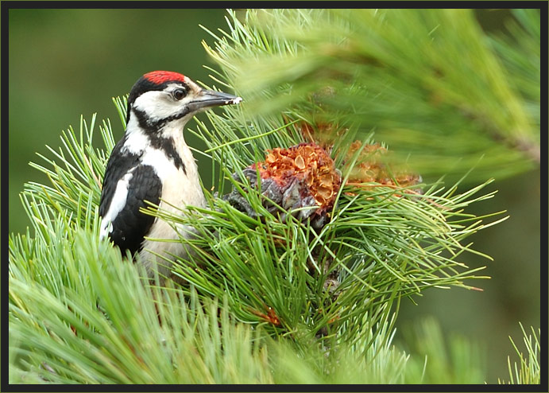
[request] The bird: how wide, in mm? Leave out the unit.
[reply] 55
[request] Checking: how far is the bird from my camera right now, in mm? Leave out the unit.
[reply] 635
